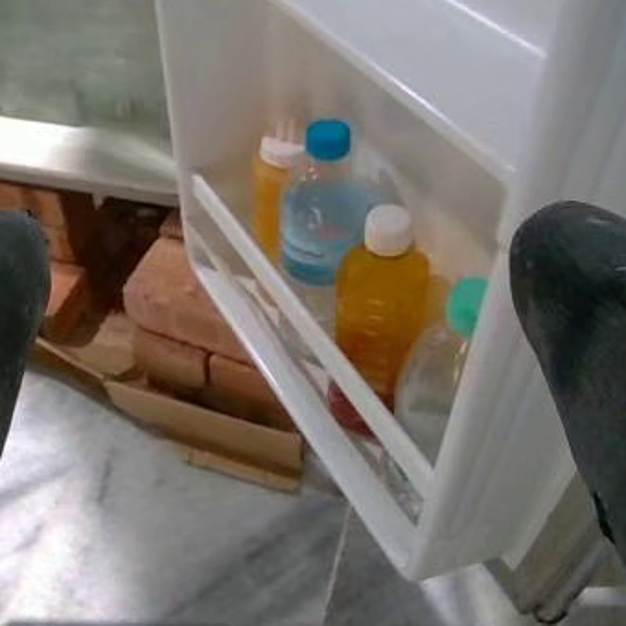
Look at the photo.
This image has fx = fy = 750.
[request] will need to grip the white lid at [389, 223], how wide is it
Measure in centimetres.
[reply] Roughly 2.8 cm
